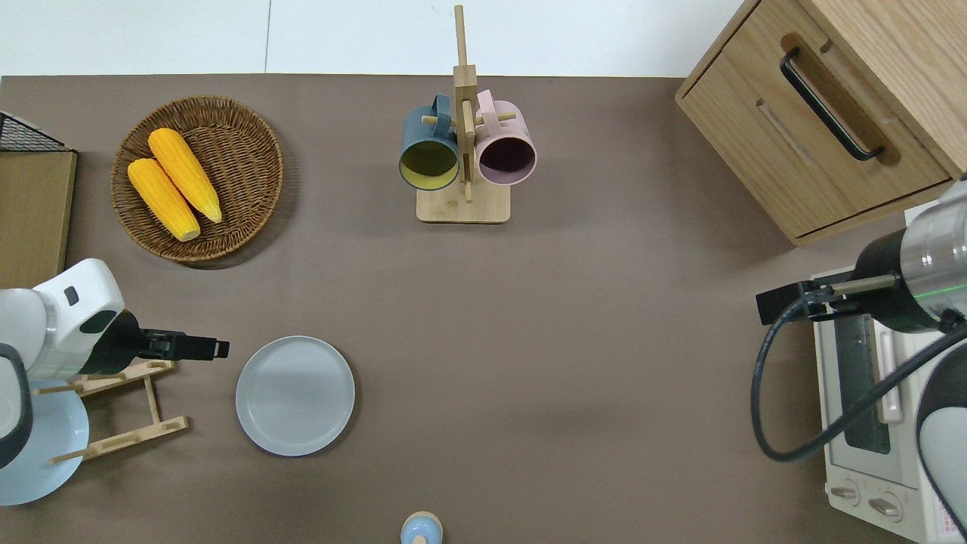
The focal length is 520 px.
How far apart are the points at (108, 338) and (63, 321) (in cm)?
5.5
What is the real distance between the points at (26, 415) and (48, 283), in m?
0.142
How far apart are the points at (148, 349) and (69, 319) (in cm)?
10.1
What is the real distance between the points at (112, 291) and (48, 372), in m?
0.094
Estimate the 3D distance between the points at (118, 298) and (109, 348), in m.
0.074
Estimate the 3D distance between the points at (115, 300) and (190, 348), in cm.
11.3
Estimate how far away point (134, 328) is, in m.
0.577
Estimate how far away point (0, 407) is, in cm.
41.9
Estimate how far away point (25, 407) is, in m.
0.433
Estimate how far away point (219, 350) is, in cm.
66.0
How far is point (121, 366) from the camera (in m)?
0.569
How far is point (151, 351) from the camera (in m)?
0.591
